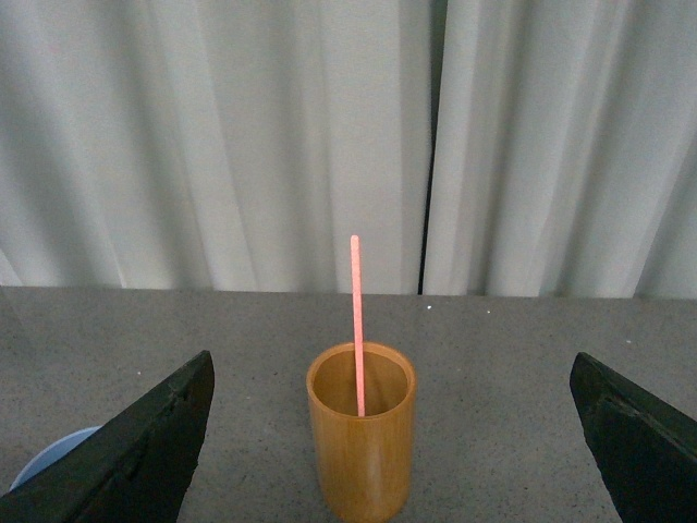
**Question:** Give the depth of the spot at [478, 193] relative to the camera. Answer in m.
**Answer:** 0.580

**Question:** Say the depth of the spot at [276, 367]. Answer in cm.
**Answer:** 51.3

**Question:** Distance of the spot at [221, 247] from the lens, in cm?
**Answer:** 63.0

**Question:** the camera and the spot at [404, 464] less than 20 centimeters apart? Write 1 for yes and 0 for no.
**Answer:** 0

